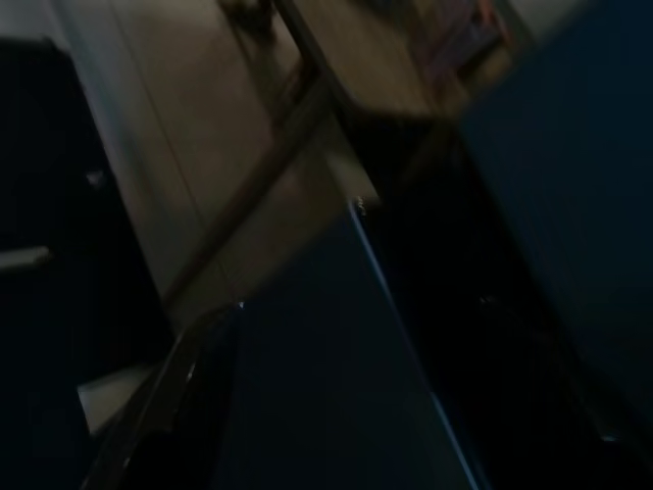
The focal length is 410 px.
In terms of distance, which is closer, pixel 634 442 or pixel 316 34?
pixel 634 442

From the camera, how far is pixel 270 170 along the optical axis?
2.141 ft

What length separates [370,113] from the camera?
1.481ft

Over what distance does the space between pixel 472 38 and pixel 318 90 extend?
23.8 cm

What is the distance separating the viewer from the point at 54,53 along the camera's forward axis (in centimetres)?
114.0

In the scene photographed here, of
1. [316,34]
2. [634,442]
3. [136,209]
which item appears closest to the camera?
[634,442]

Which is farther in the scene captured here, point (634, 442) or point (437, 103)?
point (437, 103)

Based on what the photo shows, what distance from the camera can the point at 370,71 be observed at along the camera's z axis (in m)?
0.50

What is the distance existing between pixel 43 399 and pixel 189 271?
338mm

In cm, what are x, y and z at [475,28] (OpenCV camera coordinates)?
(21.3, -30.5, 59.1)

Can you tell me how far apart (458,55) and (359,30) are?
6.22 inches

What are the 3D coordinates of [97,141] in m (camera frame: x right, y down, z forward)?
(-0.605, -0.259, 1.078)

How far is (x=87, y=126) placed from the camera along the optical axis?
1085 mm

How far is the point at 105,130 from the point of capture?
111.1 centimetres

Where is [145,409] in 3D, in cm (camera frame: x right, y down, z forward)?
(-3.0, 2.8, 6.8)

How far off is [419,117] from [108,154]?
888 millimetres

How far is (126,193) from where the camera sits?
3.449 feet

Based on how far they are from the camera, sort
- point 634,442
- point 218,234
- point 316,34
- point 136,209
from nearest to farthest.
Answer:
point 634,442 < point 316,34 < point 218,234 < point 136,209

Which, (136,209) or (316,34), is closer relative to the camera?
(316,34)

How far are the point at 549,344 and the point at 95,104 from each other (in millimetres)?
1316

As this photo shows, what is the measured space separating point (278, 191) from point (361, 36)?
0.27 metres

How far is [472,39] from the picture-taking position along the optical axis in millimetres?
592

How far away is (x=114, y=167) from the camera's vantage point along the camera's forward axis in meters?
1.07
